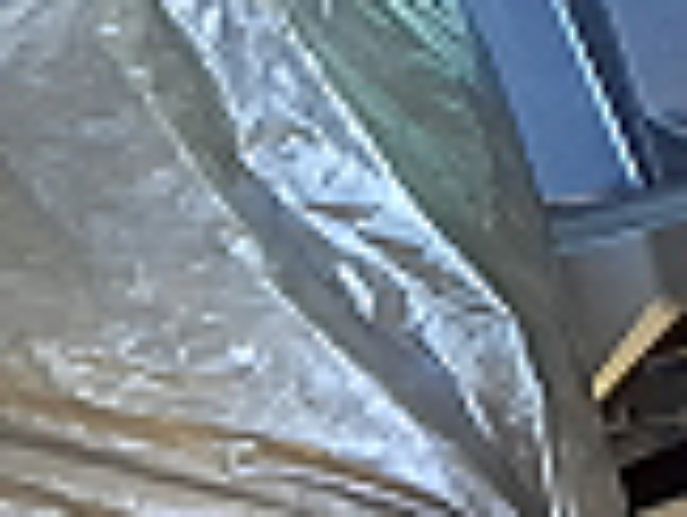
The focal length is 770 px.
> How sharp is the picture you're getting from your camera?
Blurry and low-resolution
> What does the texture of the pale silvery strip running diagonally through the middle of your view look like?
It looks crinkled and shiny, with bright highlights and darker creases.
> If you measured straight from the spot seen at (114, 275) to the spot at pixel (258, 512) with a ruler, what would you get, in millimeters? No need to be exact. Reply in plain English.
Measured point to point, the spot seen at (114, 275) and the spot at pixel (258, 512) are 49 millimetres apart.
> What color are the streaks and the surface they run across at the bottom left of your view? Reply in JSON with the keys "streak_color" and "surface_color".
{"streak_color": "brown", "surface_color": "grey"}
